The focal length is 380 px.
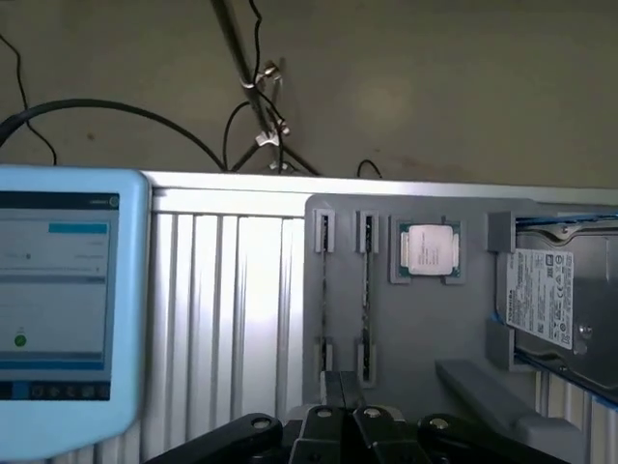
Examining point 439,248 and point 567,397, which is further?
point 567,397

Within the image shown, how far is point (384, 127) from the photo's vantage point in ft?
3.951

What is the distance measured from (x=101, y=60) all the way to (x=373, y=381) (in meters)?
1.315

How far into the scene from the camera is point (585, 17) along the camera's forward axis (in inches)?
48.67

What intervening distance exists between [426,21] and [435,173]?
496mm

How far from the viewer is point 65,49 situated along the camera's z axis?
1.189 metres

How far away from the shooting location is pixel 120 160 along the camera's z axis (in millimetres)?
1185

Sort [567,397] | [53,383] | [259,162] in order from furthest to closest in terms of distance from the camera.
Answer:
[259,162] > [567,397] > [53,383]

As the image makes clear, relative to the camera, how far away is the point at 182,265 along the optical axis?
0.335 meters

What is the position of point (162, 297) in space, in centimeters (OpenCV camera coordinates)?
(-12.8, 5.3, 33.3)

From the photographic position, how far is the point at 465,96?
121.4 cm

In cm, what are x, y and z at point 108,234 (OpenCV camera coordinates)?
(-15.9, -0.2, 30.1)

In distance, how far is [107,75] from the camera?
1188 millimetres

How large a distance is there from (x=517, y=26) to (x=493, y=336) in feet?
4.274

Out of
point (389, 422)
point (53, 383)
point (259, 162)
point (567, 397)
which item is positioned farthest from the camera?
point (259, 162)

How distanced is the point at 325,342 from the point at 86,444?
0.201 metres

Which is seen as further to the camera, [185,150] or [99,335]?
[185,150]

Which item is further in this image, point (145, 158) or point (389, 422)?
point (145, 158)

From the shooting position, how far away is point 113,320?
29.8 centimetres

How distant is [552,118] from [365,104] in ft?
2.006

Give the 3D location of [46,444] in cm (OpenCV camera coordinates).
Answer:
(-19.9, 15.8, 28.7)

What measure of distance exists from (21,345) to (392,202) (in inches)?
12.71

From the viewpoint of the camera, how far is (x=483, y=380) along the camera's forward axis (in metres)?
0.286
